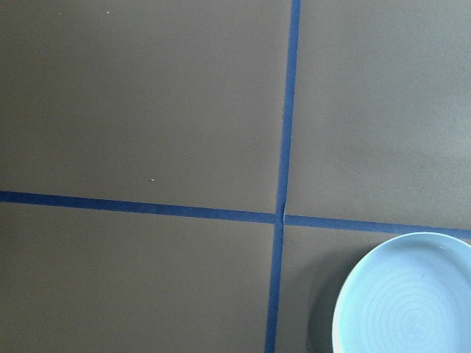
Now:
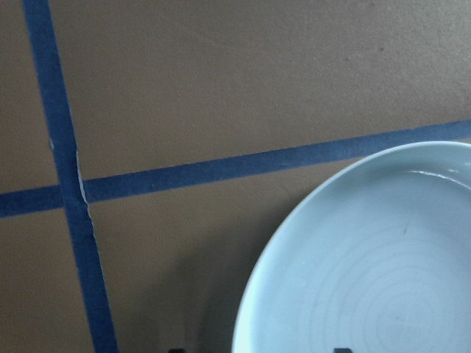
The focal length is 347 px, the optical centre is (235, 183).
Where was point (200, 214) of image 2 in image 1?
[328, 241]
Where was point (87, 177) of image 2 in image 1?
[287, 213]
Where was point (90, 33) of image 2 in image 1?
[302, 156]
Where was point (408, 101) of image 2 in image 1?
[433, 213]
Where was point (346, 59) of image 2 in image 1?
[406, 188]
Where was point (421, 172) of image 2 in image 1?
[434, 248]
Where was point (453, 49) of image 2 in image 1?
[458, 195]
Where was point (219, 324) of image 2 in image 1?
[326, 296]
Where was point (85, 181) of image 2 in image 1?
[286, 215]
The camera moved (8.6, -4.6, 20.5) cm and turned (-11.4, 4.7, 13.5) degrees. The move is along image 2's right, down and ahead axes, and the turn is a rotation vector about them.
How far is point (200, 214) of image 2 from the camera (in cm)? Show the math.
Match in image 1: (328, 241)
Lens distortion: small
With the camera's turn undone = (328, 241) rotated by (11.4, -4.7, -13.5) degrees = (300, 152)
Disparity in x = 300 - 200 = 100 px
Pixels from centre = 300 - 235 = 65 px
Depth = (focal length · move right - pixels from centre · move ahead) / disparity = (347 · 8.6 - 65 · 20.5) / 100 = (2984.2 - 1332.5) / 100 = 1651.7 / 100 = 16.5 cm
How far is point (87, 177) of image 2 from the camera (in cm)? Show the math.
Match in image 1: (287, 213)
Lens distortion: small
With the camera's turn undone = (287, 213) rotated by (11.4, -4.7, -13.5) degrees = (256, 135)
Disparity in x = 256 - 87 = 169 px
Pixels from centre = 256 - 235 = 21 px
Depth = (focal length · move right - pixels from centre · move ahead) / disparity = (347 · 8.6 - 21 · 20.5) / 169 = (2984.2 - 430.5) / 169 = 2553.7 / 169 = 15.1 cm
